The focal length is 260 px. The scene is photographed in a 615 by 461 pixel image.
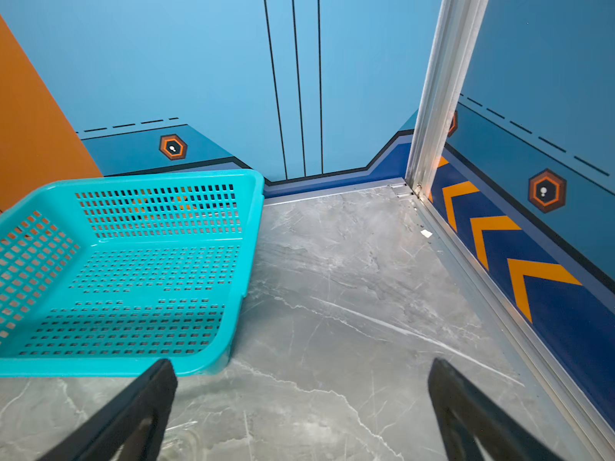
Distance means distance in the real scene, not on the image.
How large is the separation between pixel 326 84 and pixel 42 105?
0.427m

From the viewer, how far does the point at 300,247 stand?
1.343ft

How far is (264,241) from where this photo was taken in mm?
424

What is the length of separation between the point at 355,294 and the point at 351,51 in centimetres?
33.7

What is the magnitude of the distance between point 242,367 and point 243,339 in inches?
1.20

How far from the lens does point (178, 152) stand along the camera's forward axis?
44.4 centimetres

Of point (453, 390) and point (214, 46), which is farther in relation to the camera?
point (214, 46)

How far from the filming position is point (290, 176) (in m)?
0.512

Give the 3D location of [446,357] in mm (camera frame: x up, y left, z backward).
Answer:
(-129, -152, -291)

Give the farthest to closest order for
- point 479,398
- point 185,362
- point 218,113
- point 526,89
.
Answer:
point 218,113
point 526,89
point 185,362
point 479,398

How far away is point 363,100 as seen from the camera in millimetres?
444

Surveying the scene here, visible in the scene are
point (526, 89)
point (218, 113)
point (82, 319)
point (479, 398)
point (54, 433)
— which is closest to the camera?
point (479, 398)

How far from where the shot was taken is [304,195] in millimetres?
503

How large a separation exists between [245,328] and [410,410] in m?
0.196

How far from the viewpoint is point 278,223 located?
17.75 inches

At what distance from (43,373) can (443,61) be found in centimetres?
57.5

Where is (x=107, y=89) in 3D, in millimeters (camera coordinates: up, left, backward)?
(194, 295, -367)

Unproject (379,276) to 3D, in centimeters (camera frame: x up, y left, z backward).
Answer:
(-5.9, -10.0, -36.6)

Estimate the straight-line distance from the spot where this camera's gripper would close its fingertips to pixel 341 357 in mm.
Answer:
220

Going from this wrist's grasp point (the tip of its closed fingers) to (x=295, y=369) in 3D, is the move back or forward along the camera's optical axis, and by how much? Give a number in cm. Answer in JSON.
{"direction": "forward", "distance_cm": 19.1}

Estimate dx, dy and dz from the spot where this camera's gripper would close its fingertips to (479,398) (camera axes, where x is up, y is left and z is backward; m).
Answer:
(0.005, -0.050, 0.022)

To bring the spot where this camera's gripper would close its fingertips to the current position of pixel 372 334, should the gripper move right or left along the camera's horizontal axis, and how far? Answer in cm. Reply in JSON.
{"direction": "right", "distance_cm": 7.8}

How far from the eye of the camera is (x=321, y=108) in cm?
44.1

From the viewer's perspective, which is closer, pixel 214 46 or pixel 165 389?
pixel 165 389

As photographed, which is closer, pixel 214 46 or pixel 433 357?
pixel 433 357

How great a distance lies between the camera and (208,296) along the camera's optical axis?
1.167 feet

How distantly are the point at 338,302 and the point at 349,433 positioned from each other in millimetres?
130
